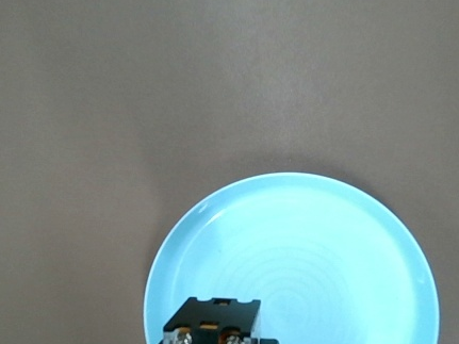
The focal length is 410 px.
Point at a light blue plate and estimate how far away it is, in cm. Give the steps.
Pixel: (304, 243)
Endpoints: (166, 240), (438, 326)
Size in the image = √((438 - 166)² + (326 - 240)²) = 285 px
Physical size ≈ 17.9 cm
Depth = focal length · physical size / size in the image = 410 · 17.9 / 285 = 25.8 cm
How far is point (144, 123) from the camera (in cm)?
27.8
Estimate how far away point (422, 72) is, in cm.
26.1
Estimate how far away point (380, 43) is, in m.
0.26
